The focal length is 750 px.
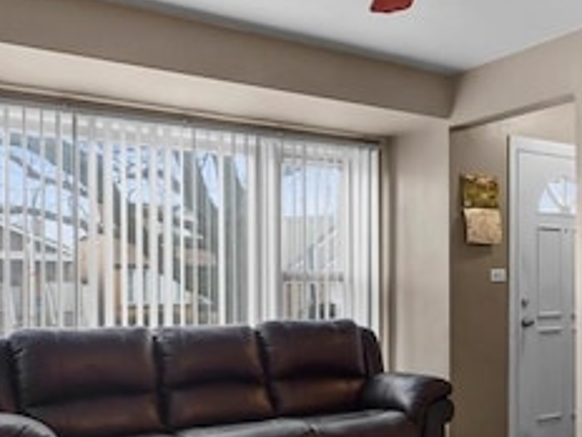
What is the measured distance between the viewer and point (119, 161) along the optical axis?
4.66 meters

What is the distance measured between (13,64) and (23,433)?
69.3 inches

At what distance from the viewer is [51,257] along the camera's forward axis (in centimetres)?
444

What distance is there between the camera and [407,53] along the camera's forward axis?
449cm

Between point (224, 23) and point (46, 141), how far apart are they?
1194mm

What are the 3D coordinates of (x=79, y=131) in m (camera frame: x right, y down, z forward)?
(-1.13, -0.46, 4.57)

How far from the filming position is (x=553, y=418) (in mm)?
5027

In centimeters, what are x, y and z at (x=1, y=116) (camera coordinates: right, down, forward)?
(-146, -51, 441)

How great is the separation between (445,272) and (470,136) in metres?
0.93

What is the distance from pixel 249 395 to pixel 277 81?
176 centimetres

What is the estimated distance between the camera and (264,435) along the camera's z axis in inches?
149

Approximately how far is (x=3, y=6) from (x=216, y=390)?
6.96 feet

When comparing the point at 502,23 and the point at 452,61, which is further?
the point at 452,61

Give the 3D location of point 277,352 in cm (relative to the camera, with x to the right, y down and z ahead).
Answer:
(-5, 80, 447)

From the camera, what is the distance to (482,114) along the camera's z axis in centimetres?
455

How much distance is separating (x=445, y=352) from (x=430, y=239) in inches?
29.9

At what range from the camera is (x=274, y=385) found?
4413 mm

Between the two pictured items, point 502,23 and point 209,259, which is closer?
point 502,23

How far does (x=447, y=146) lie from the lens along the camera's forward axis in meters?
4.84

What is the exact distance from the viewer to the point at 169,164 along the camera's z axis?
480cm
